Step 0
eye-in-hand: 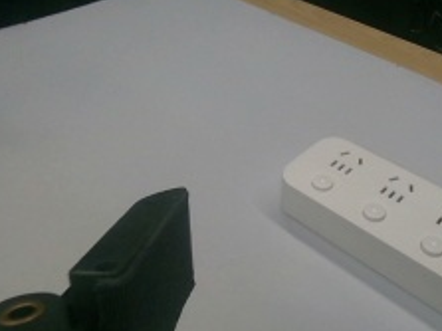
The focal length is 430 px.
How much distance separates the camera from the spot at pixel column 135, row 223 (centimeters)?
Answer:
8.4 centimeters
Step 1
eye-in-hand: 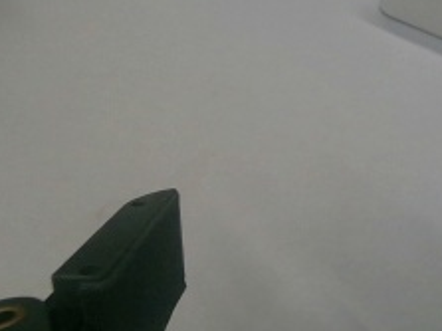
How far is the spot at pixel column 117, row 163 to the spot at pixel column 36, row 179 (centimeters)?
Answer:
3.4 centimeters
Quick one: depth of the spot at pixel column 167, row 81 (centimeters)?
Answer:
23.1 centimeters
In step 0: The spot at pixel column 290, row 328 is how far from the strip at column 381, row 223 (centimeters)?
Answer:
8.5 centimeters
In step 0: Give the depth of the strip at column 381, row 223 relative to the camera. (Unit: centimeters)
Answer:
25.5 centimeters
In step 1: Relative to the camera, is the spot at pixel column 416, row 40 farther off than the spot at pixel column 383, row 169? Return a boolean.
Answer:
True
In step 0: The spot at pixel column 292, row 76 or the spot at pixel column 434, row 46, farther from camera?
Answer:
The spot at pixel column 434, row 46
